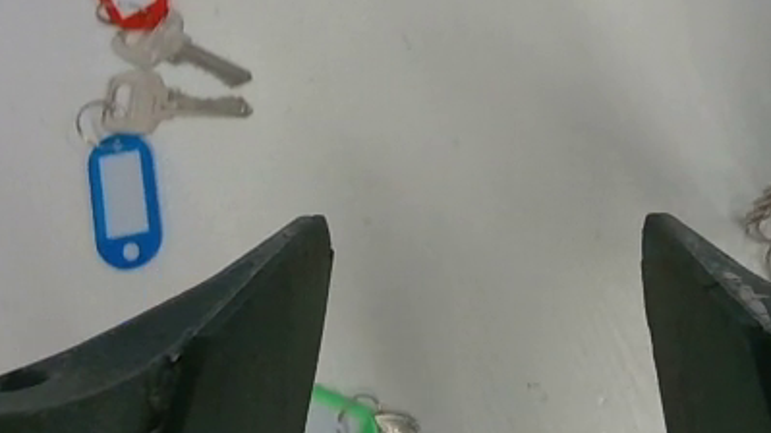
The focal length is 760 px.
Q: Would someone who claims the blue-tagged key at pixel (120, 163) lies left of the image centre be mistaken?
A: no
Q: Pushing the blue-tagged key at pixel (120, 163) from its right side in the image, would it travel toward the middle or the edge of the photo?
A: the edge
